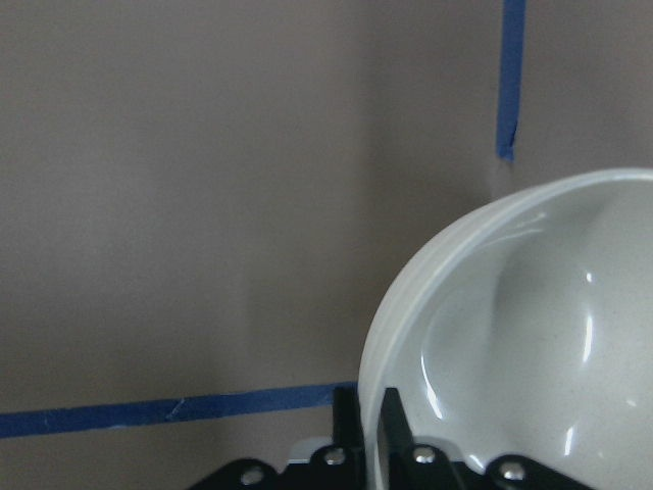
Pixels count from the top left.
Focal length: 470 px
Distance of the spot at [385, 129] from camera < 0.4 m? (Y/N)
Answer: Y
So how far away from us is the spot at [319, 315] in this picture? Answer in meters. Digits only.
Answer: 0.196
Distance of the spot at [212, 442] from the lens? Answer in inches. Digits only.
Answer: 7.7
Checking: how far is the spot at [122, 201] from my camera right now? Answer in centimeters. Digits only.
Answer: 17.5
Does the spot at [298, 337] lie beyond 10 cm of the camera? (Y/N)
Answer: Y
